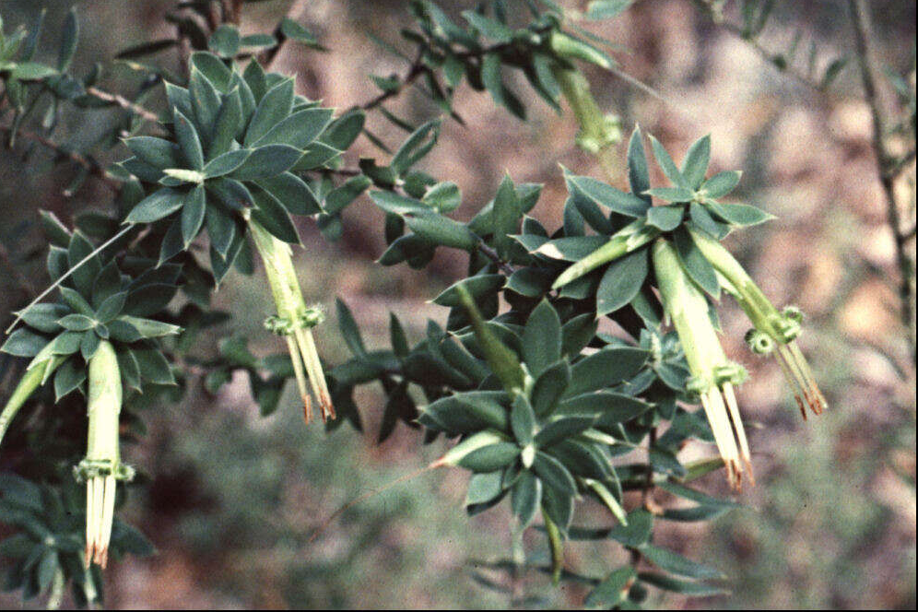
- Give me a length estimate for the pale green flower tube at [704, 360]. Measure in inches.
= 1.3
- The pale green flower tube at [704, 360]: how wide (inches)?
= 0.2
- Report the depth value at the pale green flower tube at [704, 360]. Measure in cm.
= 14.7
